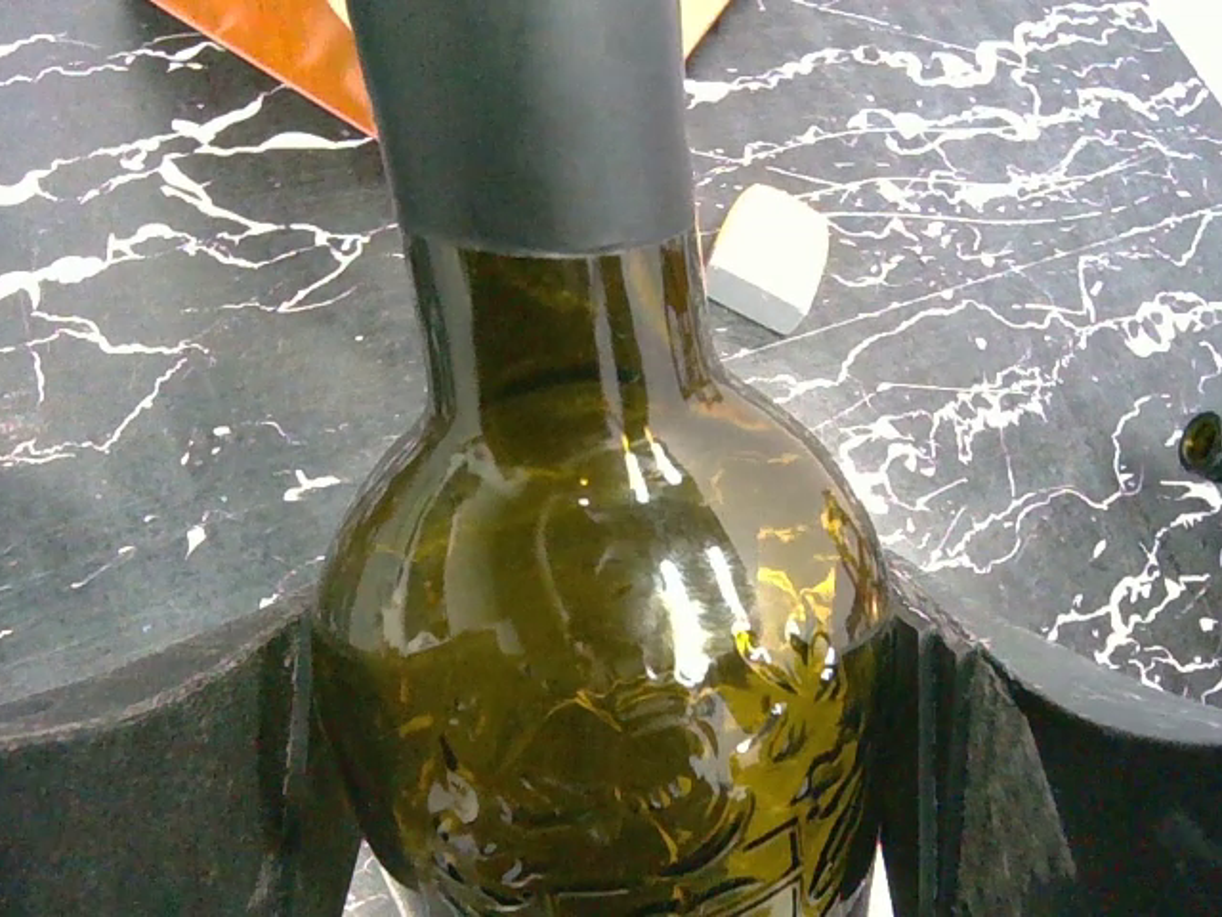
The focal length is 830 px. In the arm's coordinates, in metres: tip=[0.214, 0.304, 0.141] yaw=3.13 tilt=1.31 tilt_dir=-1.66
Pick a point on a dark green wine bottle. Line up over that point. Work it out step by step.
Dark green wine bottle: at (611, 574)
Spot straight below the gripper: (531, 684)
Gap right in the picture: about -0.018 m (as if seen from straight overhead; perspective puts the point's pixel right of the landing spot)
Gap up in the picture: about -0.022 m (as if seen from straight overhead; perspective puts the point's pixel above the landing spot)
Picture right, in the arm's axes = (cos(yaw), sin(yaw)) = (cos(3.13), sin(3.13)) = (-1.000, 0.012)
Picture up, in the arm's axes = (-sin(yaw), cos(yaw)) = (-0.012, -1.000)
Move = gap right * picture right + gap up * picture up = -0.018 * (-1.000, 0.012) + (-0.022) * (-0.012, -1.000) = (0.018, 0.022) m
New position = tip + move = (0.214, 0.304) + (0.018, 0.022) = (0.232, 0.326) m
Distance to move = sqrt(0.018^2 + 0.022^2) = 0.028 m
Already lined up (within 0.02 m)? 0.028 >= 0.02, so no
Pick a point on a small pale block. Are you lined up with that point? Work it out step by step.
Small pale block: at (768, 255)
Spot straight below the gripper: (531, 684)
Gap right in the picture: about 0.077 m
Gap up in the picture: about 0.162 m
Picture right, in the arm's axes = (cos(yaw), sin(yaw)) = (cos(3.13), sin(3.13)) = (-1.000, 0.012)
Picture up, in the arm's axes = (-sin(yaw), cos(yaw)) = (-0.012, -1.000)
Move = gap right * picture right + gap up * picture up = 0.077 * (-1.000, 0.012) + 0.162 * (-0.012, -1.000) = (-0.079, -0.161) m
New position = tip + move = (0.214, 0.304) + (-0.079, -0.161) = (0.135, 0.143) m
Distance to move = sqrt((-0.079)^2 + (-0.161)^2) = 0.179 m
Lined up (within 0.02 m)? 0.179 >= 0.02, so no
